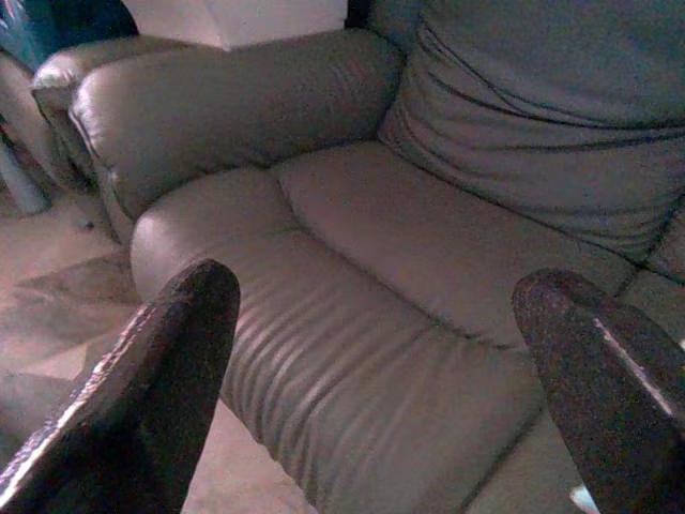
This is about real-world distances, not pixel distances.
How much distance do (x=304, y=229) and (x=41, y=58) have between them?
0.707m

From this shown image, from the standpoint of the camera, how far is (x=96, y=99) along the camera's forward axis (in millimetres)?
641

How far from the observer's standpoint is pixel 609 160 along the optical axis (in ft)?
2.047

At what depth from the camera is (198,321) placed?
0.251ft

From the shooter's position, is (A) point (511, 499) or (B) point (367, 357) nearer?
(A) point (511, 499)

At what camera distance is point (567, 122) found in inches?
25.20

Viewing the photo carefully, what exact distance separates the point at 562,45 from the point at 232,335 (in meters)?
0.693

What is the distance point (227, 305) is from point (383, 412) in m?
0.337

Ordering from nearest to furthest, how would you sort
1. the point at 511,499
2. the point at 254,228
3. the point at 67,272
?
the point at 511,499 → the point at 254,228 → the point at 67,272

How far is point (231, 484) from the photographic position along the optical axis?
30.15 inches

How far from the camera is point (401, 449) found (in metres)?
0.373

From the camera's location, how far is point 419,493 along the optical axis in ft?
1.153

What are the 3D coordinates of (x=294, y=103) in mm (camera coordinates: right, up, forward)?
(-81, 260, 753)

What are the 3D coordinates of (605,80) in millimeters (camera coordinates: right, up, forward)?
(365, 239, 600)

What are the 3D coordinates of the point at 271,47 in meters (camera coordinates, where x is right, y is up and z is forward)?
(-0.128, 0.371, 0.784)

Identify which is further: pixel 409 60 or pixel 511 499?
pixel 409 60

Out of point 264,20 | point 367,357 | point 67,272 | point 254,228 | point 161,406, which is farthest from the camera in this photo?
point 67,272

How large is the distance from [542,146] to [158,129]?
0.572m

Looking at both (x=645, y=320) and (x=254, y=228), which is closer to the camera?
(x=645, y=320)

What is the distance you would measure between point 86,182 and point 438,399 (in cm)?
95.5

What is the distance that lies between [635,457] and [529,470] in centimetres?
35.2

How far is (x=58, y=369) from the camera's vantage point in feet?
3.128

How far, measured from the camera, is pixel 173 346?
2.62 inches
